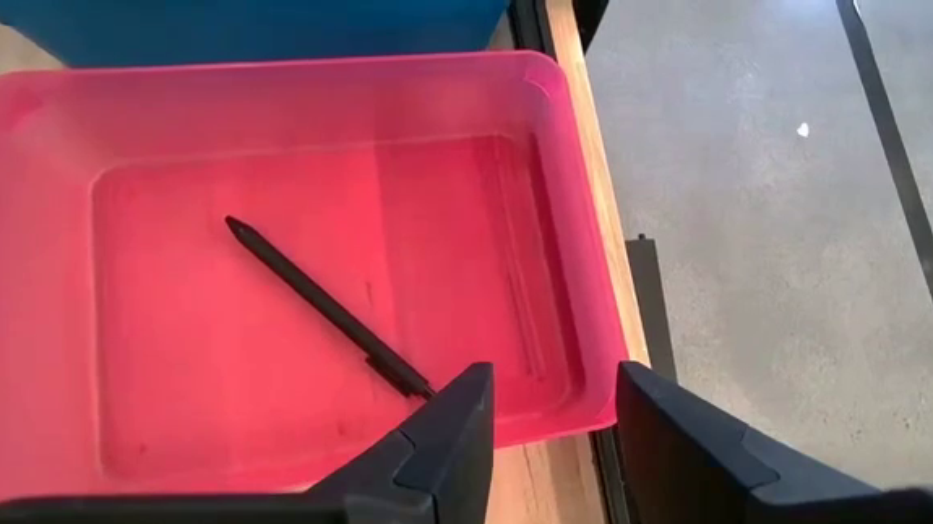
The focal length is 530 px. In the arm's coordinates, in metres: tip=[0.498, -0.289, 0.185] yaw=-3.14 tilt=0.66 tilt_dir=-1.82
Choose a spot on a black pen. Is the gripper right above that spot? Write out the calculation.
Black pen: at (385, 359)
Going straight down, the gripper lands at: (468, 418)
Gap right in the picture ≈ -0.046 m
Gap up in the picture ≈ 0.030 m
Picture right, in the arm's axes = (cos(yaw), sin(yaw)) = (cos(-3.14), sin(-3.14)) = (-1.000, -0.002)
Picture up, in the arm's axes = (-sin(yaw), cos(yaw)) = (0.002, -1.000)
Move = gap right × picture right + gap up × picture up = -0.046 × (-1.000, -0.002) + 0.030 × (0.002, -1.000) = (0.046, -0.030) m
Target = tip + move = (0.498, -0.289) + (0.046, -0.030) = (0.544, -0.319) m
Length of the move = √(0.046² + (-0.030)²) = 0.055 m
Lined up (within 0.02 m)? 0.055 ≥ 0.02, so no
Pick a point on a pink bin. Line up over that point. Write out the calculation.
Pink bin: at (176, 382)
Going straight down, the gripper lands at: (468, 418)
Gap right in the picture ≈ -0.149 m
Gap up in the picture ≈ 0.016 m
Picture right, in the arm's axes = (cos(yaw), sin(yaw)) = (cos(-3.14), sin(-3.14)) = (-1.000, -0.002)
Picture up, in the arm's axes = (-sin(yaw), cos(yaw)) = (0.002, -1.000)
Move = gap right × picture right + gap up × picture up = -0.149 × (-1.000, -0.002) + 0.016 × (0.002, -1.000) = (0.149, -0.016) m
Target = tip + move = (0.498, -0.289) + (0.149, -0.016) = (0.647, -0.305) m
Length of the move = √(0.149² + (-0.016)²) = 0.150 m
Lined up before moving (within 0.02 m)? 0.150 ≥ 0.02, so no
